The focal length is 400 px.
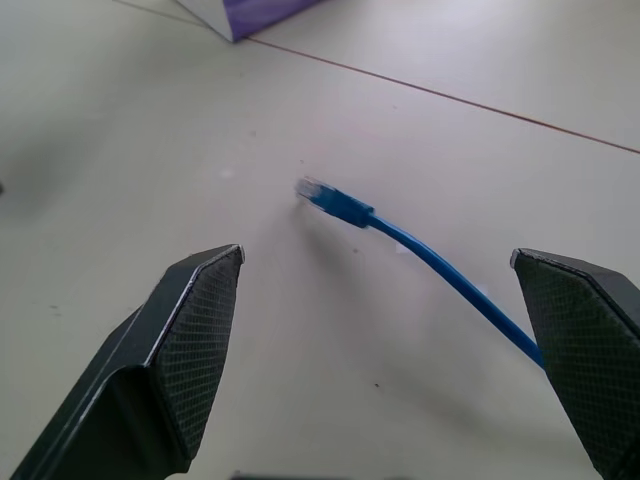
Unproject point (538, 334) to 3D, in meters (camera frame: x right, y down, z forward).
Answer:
(0.050, 0.021, 0.088)

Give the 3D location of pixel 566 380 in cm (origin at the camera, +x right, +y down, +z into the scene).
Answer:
(4.9, 2.7, 7.6)

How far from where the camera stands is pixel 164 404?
2.38 inches

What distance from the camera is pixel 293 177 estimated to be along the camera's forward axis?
179 millimetres

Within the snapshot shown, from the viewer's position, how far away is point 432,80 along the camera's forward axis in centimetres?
21.3

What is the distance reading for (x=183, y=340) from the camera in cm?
6.6

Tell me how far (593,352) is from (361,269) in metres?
0.088

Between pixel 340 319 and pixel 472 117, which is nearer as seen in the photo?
pixel 340 319

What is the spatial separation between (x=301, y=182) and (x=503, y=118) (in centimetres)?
10.6

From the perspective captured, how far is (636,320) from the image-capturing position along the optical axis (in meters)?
0.063

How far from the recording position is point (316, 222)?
16.5cm

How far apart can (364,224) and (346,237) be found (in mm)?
13

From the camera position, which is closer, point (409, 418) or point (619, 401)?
point (619, 401)

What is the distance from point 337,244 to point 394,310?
0.116ft

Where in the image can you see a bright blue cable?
(420,246)

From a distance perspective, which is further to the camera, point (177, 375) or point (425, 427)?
point (425, 427)

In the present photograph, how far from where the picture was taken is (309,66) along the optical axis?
9.17 inches

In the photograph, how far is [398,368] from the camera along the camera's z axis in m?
0.126
